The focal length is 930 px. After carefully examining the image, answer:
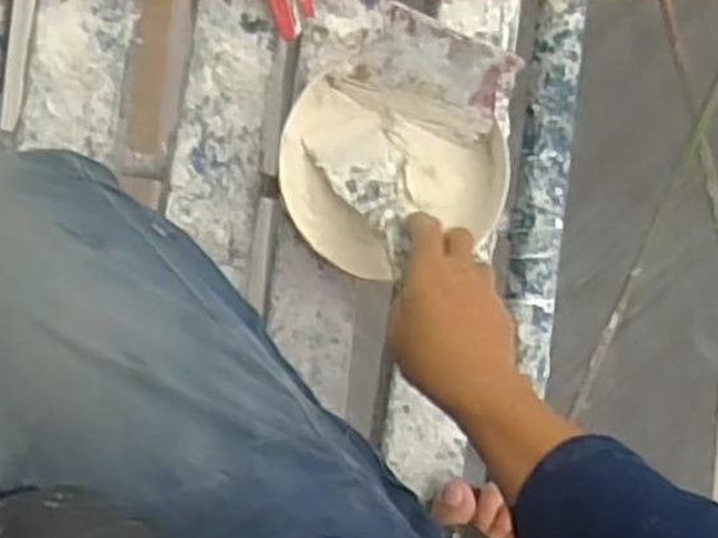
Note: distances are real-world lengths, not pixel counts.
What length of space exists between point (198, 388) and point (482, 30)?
0.413 metres

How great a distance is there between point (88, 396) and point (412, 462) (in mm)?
341

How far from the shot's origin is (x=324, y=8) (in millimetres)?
732

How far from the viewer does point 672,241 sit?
218.7 centimetres

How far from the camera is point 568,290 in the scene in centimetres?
265.7

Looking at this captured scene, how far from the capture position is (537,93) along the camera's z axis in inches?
30.29

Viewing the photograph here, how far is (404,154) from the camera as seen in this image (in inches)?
28.71

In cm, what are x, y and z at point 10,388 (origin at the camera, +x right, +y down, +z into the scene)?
(-18.7, 6.5, 49.9)

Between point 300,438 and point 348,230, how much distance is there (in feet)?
0.866

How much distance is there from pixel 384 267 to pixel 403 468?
169 millimetres

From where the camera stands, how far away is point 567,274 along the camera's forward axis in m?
2.676

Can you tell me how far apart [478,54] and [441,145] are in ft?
0.313

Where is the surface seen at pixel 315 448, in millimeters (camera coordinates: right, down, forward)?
(-23, 93, 487)

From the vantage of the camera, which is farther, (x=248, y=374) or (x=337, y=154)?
(x=337, y=154)

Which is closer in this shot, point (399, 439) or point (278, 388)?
point (278, 388)

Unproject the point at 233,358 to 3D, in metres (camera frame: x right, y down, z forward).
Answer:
(-0.069, 0.048, 0.507)

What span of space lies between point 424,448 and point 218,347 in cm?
29.6

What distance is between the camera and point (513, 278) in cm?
77.1

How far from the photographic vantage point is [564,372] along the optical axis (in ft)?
8.583

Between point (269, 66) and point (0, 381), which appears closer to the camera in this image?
point (0, 381)

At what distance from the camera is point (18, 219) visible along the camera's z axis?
0.538 meters
